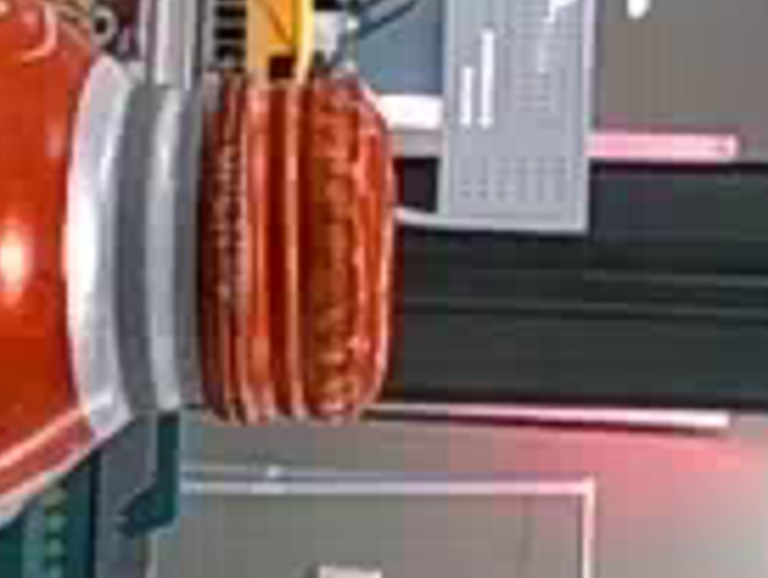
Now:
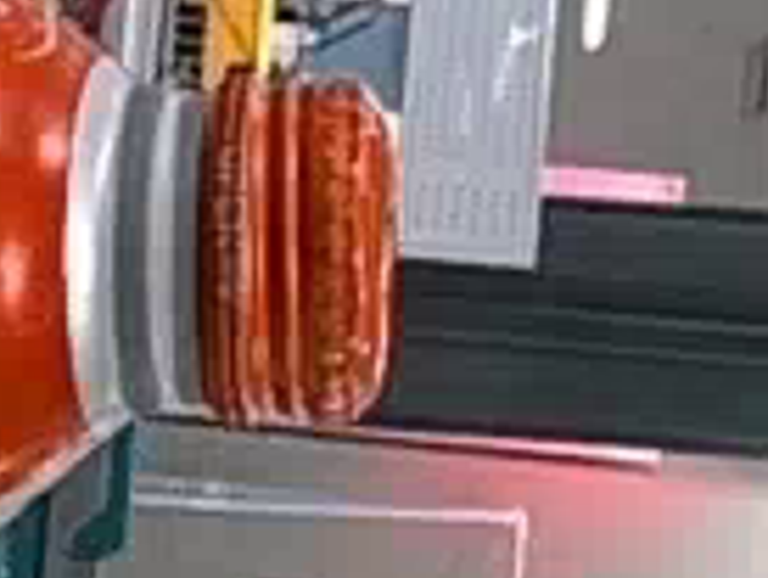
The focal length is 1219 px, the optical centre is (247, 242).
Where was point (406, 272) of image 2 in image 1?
[447, 249]
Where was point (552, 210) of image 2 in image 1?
[600, 174]
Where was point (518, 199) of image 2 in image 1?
[565, 165]
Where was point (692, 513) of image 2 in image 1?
[762, 477]
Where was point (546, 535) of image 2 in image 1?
[615, 505]
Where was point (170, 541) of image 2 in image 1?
[231, 527]
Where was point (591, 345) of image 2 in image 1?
[648, 308]
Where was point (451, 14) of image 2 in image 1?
out of view
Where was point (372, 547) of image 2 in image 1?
[438, 525]
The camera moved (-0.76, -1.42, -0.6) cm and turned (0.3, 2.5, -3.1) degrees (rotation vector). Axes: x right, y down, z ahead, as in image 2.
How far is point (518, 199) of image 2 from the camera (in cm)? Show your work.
Same point in image 1: (565, 165)
Lens distortion: small
With the camera's turn undone = (565, 165) rotated by (-0.3, -2.5, 3.1) degrees = (512, 188)
Shift in y = 188 − 199 = -11 px
Pixels from centre = 188 − 242 = -54 px
Depth = (focal length × move down − pixels from centre × move ahead) / shift = (1219 × (-1.42) − (-54) × (-0.6)) / (-11) = (-1730.98 − 32.4) / (-11) = -1763.38 / (-11) = 160.3 cm
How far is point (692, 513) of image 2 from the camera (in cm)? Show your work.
Same point in image 1: (762, 477)
Lens distortion: small
With the camera's turn undone = (762, 477) rotated by (-0.3, -2.5, 3.1) degrees = (688, 505)
Shift in y = 505 − 513 = -8 px, too small to triangulate
Estimated depth ≈ 231.6 cm
